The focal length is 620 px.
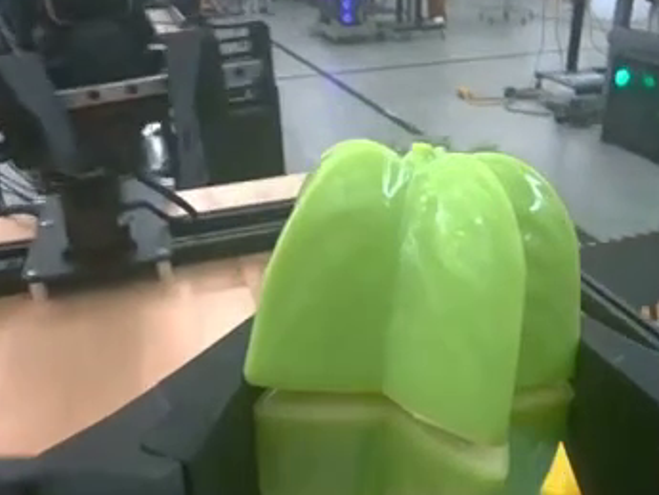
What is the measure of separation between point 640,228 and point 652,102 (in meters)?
1.083

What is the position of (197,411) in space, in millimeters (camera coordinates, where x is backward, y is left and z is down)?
(-70, 15, 18)

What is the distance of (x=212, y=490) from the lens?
70mm

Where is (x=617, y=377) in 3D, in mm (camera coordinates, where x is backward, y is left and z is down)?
(-79, -38, 17)

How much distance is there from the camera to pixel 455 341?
7.6 centimetres

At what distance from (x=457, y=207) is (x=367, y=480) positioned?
0.039m

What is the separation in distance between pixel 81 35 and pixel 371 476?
31.7 cm

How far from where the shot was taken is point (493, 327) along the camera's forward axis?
7.6cm

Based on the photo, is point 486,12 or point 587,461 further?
point 486,12

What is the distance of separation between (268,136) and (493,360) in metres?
2.568

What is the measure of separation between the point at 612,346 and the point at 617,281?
7.780 ft

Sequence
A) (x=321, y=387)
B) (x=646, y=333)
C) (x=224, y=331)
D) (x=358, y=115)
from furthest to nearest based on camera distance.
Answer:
(x=358, y=115)
(x=224, y=331)
(x=646, y=333)
(x=321, y=387)

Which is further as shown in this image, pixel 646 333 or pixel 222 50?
pixel 646 333

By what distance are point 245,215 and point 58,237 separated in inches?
7.04

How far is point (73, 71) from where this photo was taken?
330mm

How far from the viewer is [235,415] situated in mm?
77

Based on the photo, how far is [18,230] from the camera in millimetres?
644

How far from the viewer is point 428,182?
85 millimetres

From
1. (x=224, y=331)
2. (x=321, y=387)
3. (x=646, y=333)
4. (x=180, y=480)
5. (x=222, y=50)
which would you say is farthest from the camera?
(x=224, y=331)

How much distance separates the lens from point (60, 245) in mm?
576

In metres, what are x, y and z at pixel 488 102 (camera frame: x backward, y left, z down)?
(-4.424, -1.153, -1.054)

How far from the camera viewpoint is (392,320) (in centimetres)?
8.0
